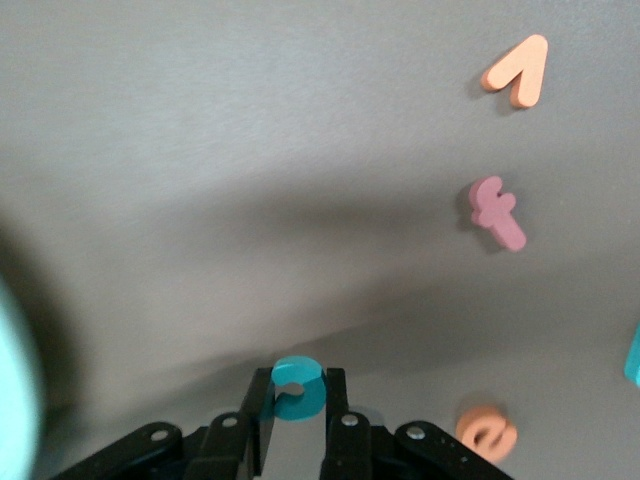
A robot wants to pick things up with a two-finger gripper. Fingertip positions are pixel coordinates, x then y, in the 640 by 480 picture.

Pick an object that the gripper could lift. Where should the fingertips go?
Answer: [[493, 21], [528, 136]]

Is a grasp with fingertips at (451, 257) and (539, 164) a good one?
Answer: Yes

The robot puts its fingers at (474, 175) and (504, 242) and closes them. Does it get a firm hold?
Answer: No

